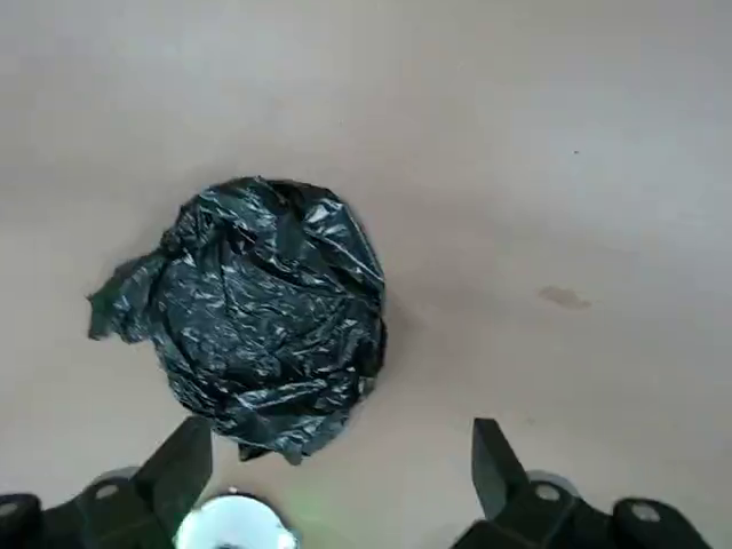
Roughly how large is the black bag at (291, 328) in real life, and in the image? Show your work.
True size ≈ 33.0 cm
Edges: (169, 230), (369, 391)
Apparent size = √((369 - 169)² + (391 - 230)²) = 257 px
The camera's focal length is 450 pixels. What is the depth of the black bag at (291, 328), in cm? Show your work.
Depth = focal length · true size / apparent size = 450 · 33.0 / 257 = 57.8 cm
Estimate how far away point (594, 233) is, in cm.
58.5
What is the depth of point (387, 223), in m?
0.57
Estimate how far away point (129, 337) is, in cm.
61.6
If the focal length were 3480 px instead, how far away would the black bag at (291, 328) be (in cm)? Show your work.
Depth = focal length · true size / apparent size = 3480 · 33.0 / 257 = 446.8 cm
